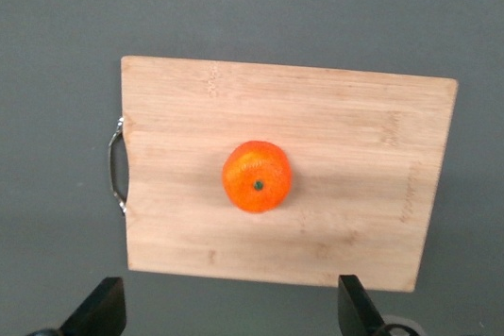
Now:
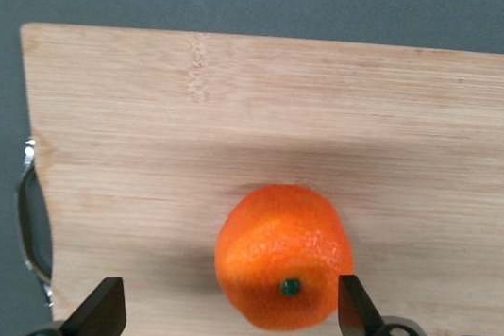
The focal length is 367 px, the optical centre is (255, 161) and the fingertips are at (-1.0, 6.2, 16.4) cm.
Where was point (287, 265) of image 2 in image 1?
[256, 174]
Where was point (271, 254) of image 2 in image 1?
[248, 168]
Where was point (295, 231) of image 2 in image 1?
[260, 158]
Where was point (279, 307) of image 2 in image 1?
[253, 195]
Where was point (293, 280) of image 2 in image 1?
[259, 181]
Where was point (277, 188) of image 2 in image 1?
[254, 142]
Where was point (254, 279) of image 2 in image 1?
[240, 181]
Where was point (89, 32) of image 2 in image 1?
[156, 60]
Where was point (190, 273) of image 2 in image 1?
[206, 194]
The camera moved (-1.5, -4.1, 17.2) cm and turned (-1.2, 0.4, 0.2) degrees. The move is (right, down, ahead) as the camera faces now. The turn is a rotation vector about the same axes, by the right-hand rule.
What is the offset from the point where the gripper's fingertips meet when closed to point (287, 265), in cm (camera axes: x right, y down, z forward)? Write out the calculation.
In image 1: (256, 174)
Lens distortion: small
With the camera's turn undone = (256, 174) rotated by (1.2, -0.4, -0.2) degrees = (253, 166)
Disparity in y = 166 - 265 = -99 px
Pixels from centre = 166 - 161 = 5 px
Depth = (focal length * move down - pixels from centre * move ahead) / disparity = (367 * (-4.1) - 5 * 17.2) / (-99) = (-1504.7 - 86) / (-99) = -1590.7 / (-99) = 16.1 cm
Right of the camera = (x - centre x) * depth / focal length = (287 - 255) * 16.1 / 367 = 1.4 cm
Down from the camera = (y - centre y) * depth / focal length = (265 - 161) * 16.1 / 367 = 4.6 cm
Offset = (right, down, depth) - fingertips = (1.4, 4.6, 16.1) - (-1.0, 6.2, 16.4) = (2.4, -1.6, -0.3) cm
Between the fingers? maybe
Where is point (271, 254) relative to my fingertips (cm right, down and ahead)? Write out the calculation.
In image 1: (248, 168)
Lens distortion: small
With the camera's turn undone = (248, 168) rotated by (1.2, -0.4, -0.2) degrees = (245, 160)
Disparity in y = 160 - 254 = -94 px
Pixels from centre = 160 - 161 = -1 px
Depth = (focal length * move down - pixels from centre * move ahead) / disparity = (367 * (-4.1) - (-1) * 17.2) / (-94) = (-1504.7 - (-17.2)) / (-94) = -1487.5 / (-94) = 15.8 cm
Right of the camera = (x - centre x) * depth / focal length = (271 - 255) * 15.8 / 367 = 0.7 cm
Down from the camera = (y - centre y) * depth / focal length = (254 - 161) * 15.8 / 367 = 4.0 cm
Offset = (right, down, depth) - fingertips = (0.7, 4.0, 15.8) - (-1.0, 6.2, 16.4) = (1.7, -2.2, -0.6) cm
Between the fingers? no
